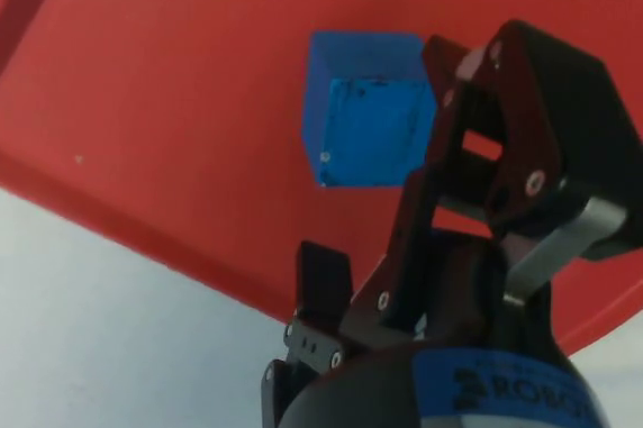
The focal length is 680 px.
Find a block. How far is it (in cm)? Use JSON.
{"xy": [369, 106], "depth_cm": 24.4}
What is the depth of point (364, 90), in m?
0.24
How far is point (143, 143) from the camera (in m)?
0.32
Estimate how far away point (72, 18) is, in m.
0.28
